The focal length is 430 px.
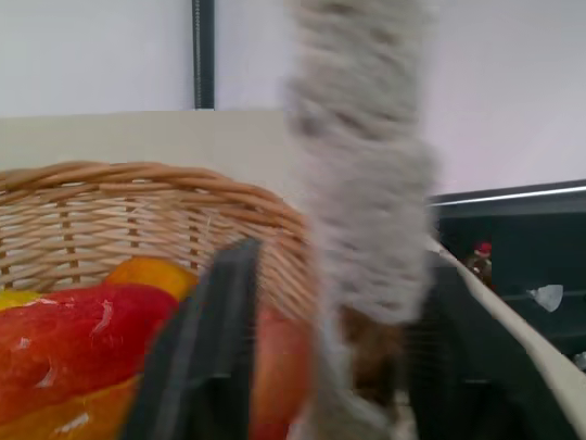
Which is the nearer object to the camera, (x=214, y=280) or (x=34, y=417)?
(x=214, y=280)

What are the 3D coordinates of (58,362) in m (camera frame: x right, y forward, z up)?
(-0.066, 0.115, -0.040)

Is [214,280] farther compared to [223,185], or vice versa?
[223,185]

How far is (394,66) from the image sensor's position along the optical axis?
64 millimetres

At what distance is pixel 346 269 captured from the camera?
68 mm

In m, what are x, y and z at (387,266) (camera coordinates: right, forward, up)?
(0.015, 0.067, -0.007)

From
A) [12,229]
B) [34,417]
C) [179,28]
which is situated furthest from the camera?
[179,28]

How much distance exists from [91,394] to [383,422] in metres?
0.084

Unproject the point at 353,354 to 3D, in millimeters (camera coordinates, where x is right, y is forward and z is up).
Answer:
(10, 72, -23)

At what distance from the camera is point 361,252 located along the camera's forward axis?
0.217 ft

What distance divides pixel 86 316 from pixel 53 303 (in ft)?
0.060

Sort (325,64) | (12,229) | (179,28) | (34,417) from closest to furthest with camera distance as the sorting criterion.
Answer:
(325,64) → (34,417) → (12,229) → (179,28)

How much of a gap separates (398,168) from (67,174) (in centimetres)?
18.3

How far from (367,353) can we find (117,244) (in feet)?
0.598

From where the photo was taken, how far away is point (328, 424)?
7.6 cm

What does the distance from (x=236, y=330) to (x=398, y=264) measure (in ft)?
0.090

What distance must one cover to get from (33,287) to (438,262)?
207 mm

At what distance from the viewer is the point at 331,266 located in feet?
0.224

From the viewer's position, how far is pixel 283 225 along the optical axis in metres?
0.184

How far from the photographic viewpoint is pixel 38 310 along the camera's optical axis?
0.136 m

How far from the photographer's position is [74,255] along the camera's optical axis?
0.216 meters

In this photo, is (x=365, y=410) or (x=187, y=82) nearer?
(x=365, y=410)

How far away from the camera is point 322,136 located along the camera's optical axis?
66 mm
